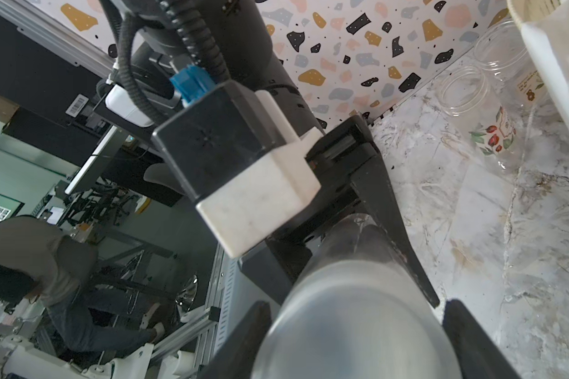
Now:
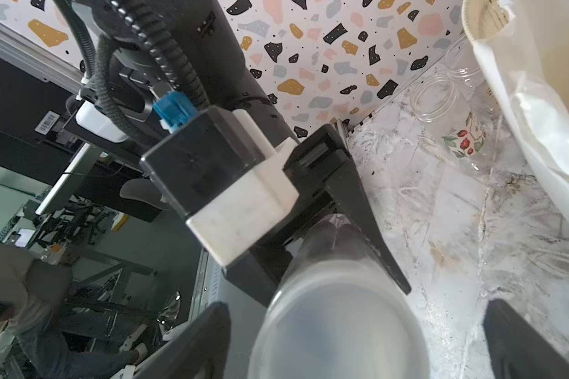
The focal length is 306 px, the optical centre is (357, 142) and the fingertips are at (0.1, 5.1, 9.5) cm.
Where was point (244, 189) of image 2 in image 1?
[260, 174]
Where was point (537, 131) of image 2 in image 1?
out of view
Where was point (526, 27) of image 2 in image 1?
out of view
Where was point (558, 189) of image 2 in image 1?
out of view
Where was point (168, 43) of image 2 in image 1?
[191, 14]
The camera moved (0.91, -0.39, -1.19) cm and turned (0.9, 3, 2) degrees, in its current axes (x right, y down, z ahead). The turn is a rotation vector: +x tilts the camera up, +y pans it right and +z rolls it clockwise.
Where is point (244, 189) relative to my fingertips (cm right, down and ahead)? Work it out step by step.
Same point in image 1: (260, 174)
Lens distortion: small
Without the rotation = (260, 174) rotated by (-0.9, -3, -2) degrees = (243, 183)
Parallax in y = 183 - 189 = -6 px, too small to triangulate
Estimated depth ≈ 9.8 cm
Right of the camera = (x - centre x) · depth / focal length = (244 - 357) · 9.8 / 306 = -3.6 cm
Down from the camera = (y - centre y) · depth / focal length = (189 - 142) · 9.8 / 306 = 1.5 cm
Offset = (right, down, depth) - fingertips = (-3.6, 1.5, 9.8) - (0.1, 5.1, 9.5) = (-3.7, -3.6, 0.3) cm
Between the fingers? no
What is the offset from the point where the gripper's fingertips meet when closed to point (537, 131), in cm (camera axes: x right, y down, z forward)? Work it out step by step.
Same point in image 1: out of view, so can't triangulate
Estimated depth ≈ 13.4 cm
Right of the camera = (x - centre x) · depth / focal length = (537 - 357) · 13.4 / 306 = 7.9 cm
Down from the camera = (y - centre y) · depth / focal length = (131 - 142) · 13.4 / 306 = -0.5 cm
Offset = (right, down, depth) - fingertips = (7.9, -0.5, 13.4) - (0.1, 5.1, 9.5) = (7.8, -5.6, 3.9) cm
Between the fingers? no
